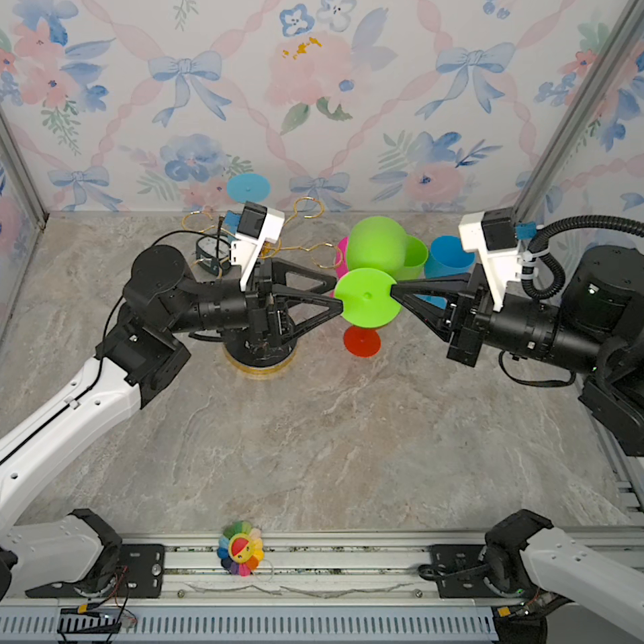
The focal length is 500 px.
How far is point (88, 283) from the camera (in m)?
1.101
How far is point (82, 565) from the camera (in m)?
0.626
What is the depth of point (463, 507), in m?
0.822
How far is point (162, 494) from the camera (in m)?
0.831
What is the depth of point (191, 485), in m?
0.840
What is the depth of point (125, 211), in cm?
126.8
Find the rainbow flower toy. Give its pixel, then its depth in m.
(240, 550), 0.766 m
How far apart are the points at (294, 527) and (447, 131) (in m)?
0.851
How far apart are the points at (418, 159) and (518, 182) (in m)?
0.266
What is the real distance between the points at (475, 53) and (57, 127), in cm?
86.0
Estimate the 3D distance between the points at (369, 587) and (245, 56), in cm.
92.6
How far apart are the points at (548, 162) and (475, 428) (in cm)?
62.4
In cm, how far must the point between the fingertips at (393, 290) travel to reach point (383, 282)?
1.5
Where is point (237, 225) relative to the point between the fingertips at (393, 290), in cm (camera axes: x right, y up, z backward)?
-17.1, 7.1, 1.3
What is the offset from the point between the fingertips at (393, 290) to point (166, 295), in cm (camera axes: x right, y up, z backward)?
-23.9, -0.2, 6.4
